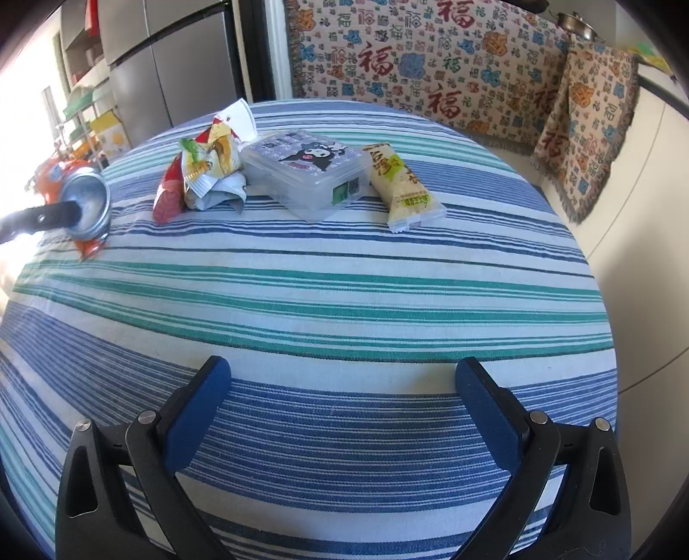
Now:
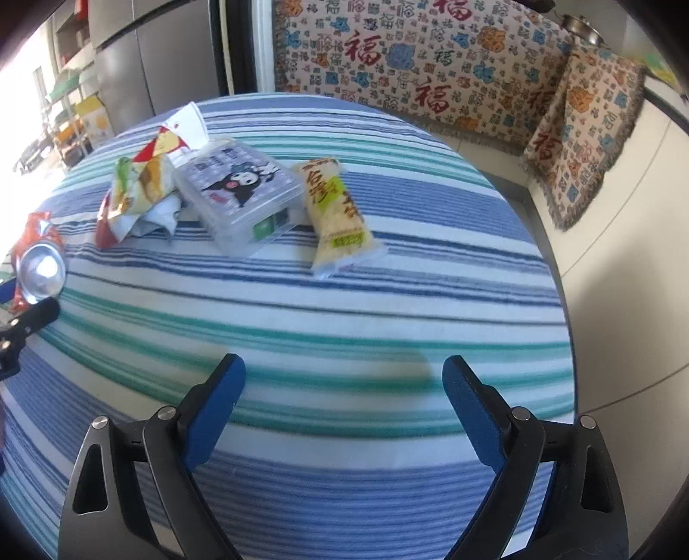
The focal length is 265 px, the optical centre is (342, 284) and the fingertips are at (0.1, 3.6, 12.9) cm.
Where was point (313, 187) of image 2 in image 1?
[376, 163]
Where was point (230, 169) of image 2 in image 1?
[300, 147]
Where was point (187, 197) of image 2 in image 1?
[258, 170]
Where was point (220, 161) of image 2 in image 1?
[288, 141]
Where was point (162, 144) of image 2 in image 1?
[216, 134]
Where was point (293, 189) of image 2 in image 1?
[365, 160]
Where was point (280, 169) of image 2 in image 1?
[348, 147]
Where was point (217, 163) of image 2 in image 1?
[285, 143]
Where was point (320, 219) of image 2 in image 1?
[389, 185]
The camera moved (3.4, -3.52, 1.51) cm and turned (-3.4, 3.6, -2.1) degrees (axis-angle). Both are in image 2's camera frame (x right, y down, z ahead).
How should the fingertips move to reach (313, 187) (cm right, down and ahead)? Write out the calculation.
Same point in image 1: (376, 163)
Lens distortion: too large to triangulate
Depth by eye ~ 14.9 cm
Right of the camera ~ -1.7 cm
Down from the camera ~ -5.8 cm
From the fingertips = (right, down, depth) - fingertips = (-1.7, -5.8, 14.9) - (0.1, 3.6, 12.9) = (-1.8, -9.4, 2.0) cm
Between the fingers? no
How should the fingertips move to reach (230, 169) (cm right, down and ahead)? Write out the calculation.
Same point in image 1: (300, 147)
Lens distortion: too large to triangulate
Depth by eye ~ 14.1 cm
Right of the camera ~ -6.9 cm
Down from the camera ~ -7.1 cm
From the fingertips = (right, down, depth) - fingertips = (-6.9, -7.1, 14.1) - (0.1, 3.6, 12.9) = (-7.0, -10.7, 1.2) cm
Between the fingers? no
